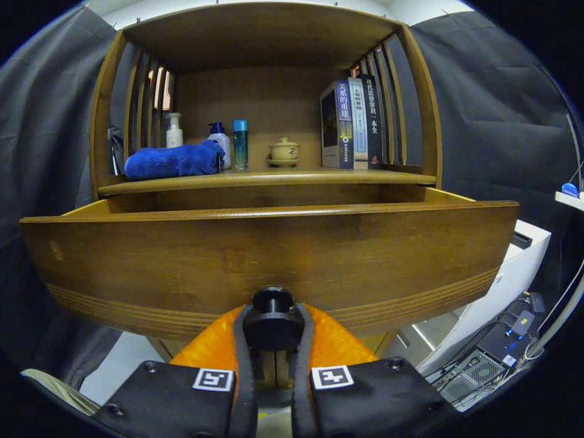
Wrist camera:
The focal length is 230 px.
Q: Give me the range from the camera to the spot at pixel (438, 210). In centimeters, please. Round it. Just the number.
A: 15
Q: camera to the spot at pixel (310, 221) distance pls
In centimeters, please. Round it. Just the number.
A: 14
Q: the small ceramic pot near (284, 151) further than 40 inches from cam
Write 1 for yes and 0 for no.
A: 0
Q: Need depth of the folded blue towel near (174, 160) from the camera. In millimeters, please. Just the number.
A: 323
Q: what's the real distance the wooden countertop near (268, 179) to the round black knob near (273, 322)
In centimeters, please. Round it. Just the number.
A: 21
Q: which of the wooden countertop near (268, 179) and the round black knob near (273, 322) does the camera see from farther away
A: wooden countertop
